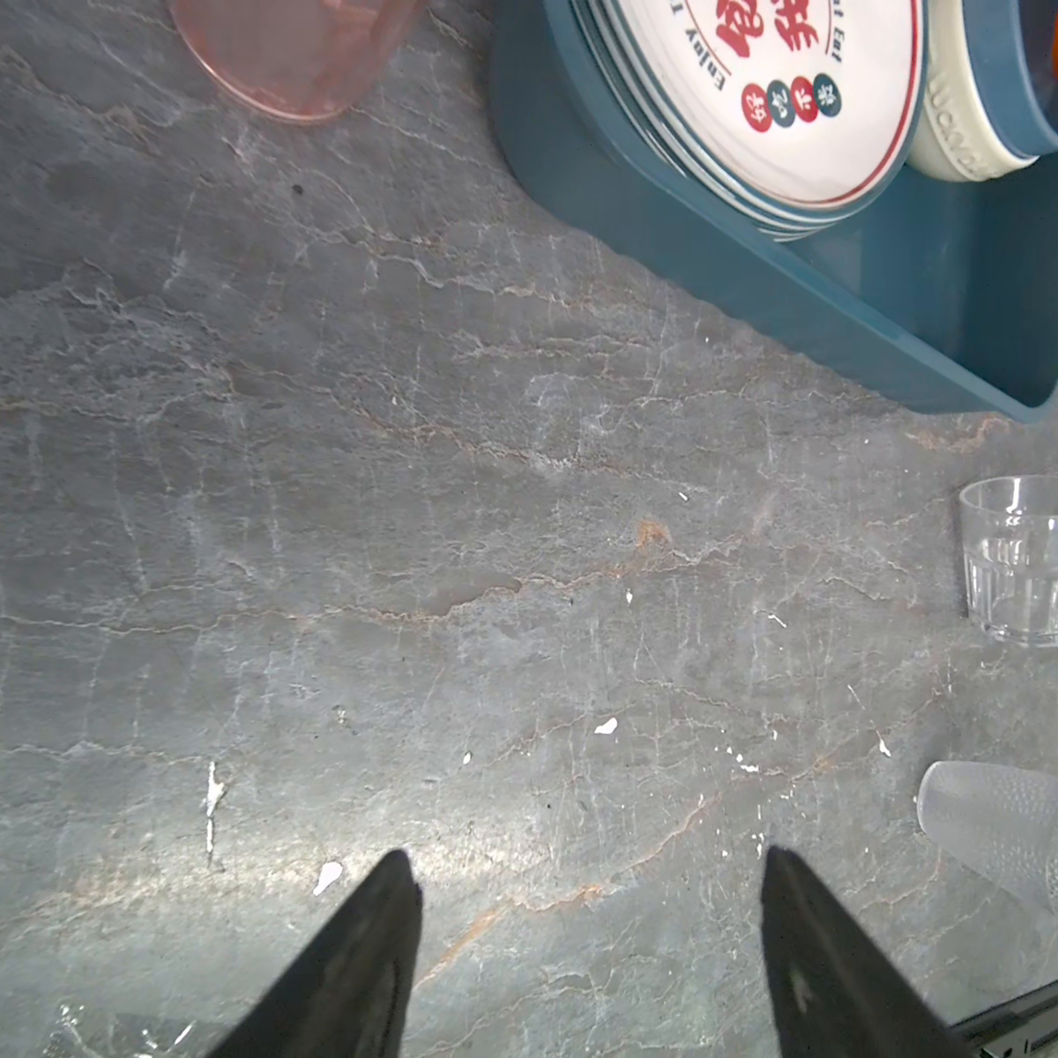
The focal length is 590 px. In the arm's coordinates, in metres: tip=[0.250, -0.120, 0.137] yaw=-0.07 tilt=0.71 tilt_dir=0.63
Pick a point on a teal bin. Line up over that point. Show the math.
Teal bin: pixel (925, 295)
Going straight down, the gripper lands at: (373, 683)
Gap right in the image: about 0.344 m
Gap up in the image: about 0.188 m
Image right, in the arm's axes = (cos(yaw), sin(yaw)) = (cos(-0.07), sin(-0.07)) = (0.998, -0.070)
Image up, in the arm's axes = (-sin(yaw), cos(yaw)) = (0.070, 0.998)
Move = gap right * image right + gap up * image up = 0.344 * (0.998, -0.070) + 0.188 * (0.070, 0.998) = (0.356, 0.164) m
Goal = tip + move = (0.250, -0.120) + (0.356, 0.164) = (0.606, 0.044) m
Length of the move = sqrt(0.356^2 + 0.164^2) = 0.392 m
Lined up before the move (within 0.02 m)? 0.392 >= 0.02, so no
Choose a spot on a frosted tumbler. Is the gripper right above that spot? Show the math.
Frosted tumbler: pixel (1013, 821)
Going straight down, the gripper lands at: (373, 683)
Gap right in the image: about 0.349 m
Gap up in the image: about -0.114 m
Image right, in the arm's axes = (cos(yaw), sin(yaw)) = (cos(-0.07), sin(-0.07)) = (0.998, -0.070)
Image up, in the arm's axes = (-sin(yaw), cos(yaw)) = (0.070, 0.998)
Move = gap right * image right + gap up * image up = 0.349 * (0.998, -0.070) + (-0.114) * (0.070, 0.998) = (0.340, -0.138) m
Goal = tip + move = (0.250, -0.120) + (0.340, -0.138) = (0.590, -0.258) m
Length of the move = sqrt(0.340^2 + (-0.138)^2) = 0.367 m
Lined up (within 0.02 m)? 0.367 >= 0.02, so no
